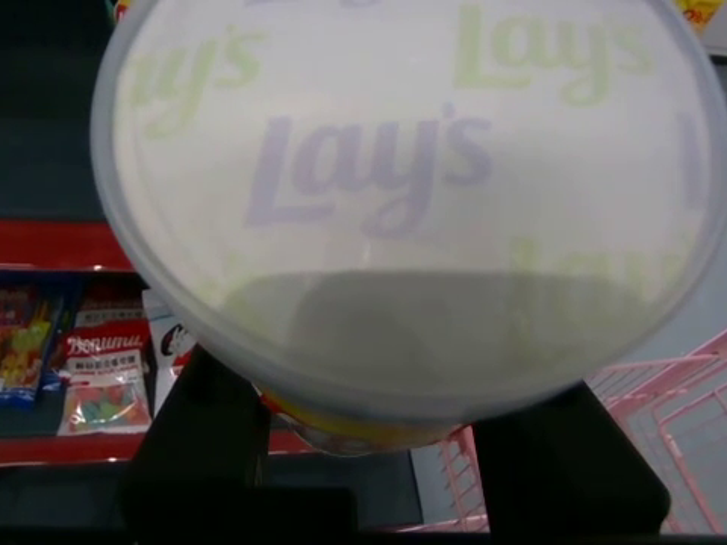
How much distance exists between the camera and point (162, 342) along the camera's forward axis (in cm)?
75.1

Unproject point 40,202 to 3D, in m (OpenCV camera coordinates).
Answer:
(-0.266, -0.058, 0.387)

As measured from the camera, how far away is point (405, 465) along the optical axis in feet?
3.998

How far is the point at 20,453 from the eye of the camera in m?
0.662

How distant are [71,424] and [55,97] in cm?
45.1

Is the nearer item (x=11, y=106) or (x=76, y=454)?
(x=11, y=106)

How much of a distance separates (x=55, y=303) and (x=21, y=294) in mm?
53

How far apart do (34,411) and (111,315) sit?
0.175 meters

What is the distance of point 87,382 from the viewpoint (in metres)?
0.703

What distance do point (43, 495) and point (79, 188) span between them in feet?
2.844

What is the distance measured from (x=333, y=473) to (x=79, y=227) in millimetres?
917

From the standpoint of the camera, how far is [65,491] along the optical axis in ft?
3.200

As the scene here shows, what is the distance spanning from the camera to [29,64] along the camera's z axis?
1.753 ft

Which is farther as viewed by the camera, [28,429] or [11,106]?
[28,429]

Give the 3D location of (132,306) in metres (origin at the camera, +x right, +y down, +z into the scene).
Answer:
(-0.383, 0.057, 0.796)

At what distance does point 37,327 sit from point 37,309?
3.4 centimetres

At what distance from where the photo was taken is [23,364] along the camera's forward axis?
698 millimetres

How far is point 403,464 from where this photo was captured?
121.9cm

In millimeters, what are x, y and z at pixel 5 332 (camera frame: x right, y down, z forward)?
(-549, 92, 719)

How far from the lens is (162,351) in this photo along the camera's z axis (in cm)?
74.6
